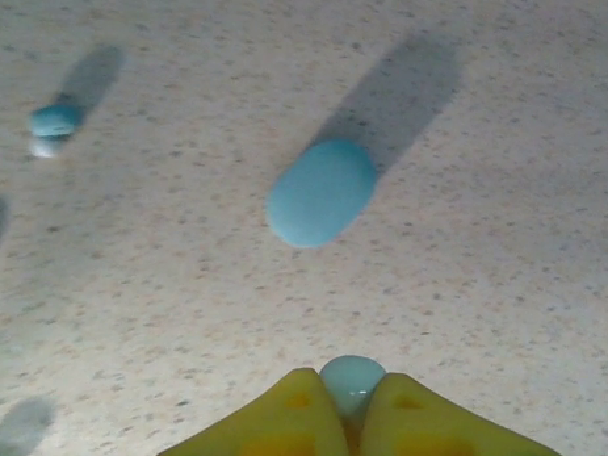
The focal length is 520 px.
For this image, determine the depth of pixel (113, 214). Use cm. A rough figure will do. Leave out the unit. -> 27
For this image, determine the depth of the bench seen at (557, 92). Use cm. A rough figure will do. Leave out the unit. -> 28
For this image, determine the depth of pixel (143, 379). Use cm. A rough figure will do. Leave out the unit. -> 28
